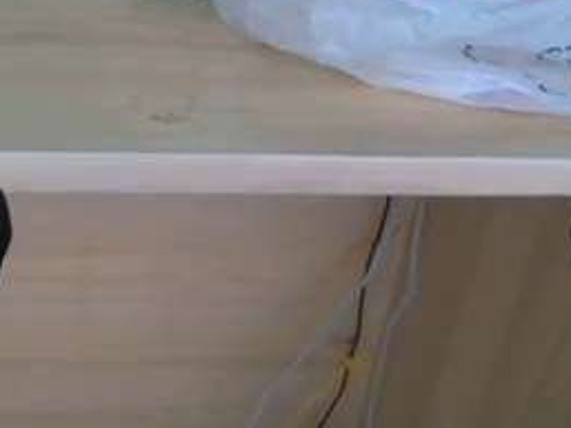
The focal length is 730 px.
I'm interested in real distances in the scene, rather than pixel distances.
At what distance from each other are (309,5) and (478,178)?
0.102 metres

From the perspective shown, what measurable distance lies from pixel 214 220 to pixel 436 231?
257 mm

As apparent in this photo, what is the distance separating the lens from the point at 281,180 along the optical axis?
304mm

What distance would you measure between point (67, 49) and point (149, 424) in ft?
2.686

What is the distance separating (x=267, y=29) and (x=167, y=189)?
0.355 ft

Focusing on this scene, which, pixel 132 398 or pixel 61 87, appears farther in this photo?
pixel 132 398

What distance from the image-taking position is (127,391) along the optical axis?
1.021 metres

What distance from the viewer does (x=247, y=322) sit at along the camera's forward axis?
96.6 cm

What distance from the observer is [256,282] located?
0.927 metres

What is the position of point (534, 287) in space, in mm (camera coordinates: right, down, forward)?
(210, 64, 628)

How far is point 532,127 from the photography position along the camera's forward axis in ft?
1.095

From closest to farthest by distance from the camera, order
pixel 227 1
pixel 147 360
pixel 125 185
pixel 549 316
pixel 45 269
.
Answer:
pixel 125 185 < pixel 227 1 < pixel 549 316 < pixel 45 269 < pixel 147 360

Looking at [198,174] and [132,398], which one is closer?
[198,174]

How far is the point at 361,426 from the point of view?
1.068 metres

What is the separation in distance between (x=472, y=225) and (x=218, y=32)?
42.0 centimetres

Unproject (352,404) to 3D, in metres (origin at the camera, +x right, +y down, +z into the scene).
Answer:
(0.095, 0.283, 1.063)

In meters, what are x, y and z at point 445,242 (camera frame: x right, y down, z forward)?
(0.168, 0.033, 0.787)

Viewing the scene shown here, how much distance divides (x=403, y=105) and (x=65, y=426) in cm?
89.1

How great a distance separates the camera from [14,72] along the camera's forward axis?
336 millimetres

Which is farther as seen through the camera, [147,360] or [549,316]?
[147,360]

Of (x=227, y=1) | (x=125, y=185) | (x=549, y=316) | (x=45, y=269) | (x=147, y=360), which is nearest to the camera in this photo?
(x=125, y=185)

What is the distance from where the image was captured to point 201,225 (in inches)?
34.22

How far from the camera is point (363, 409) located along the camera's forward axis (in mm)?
1054
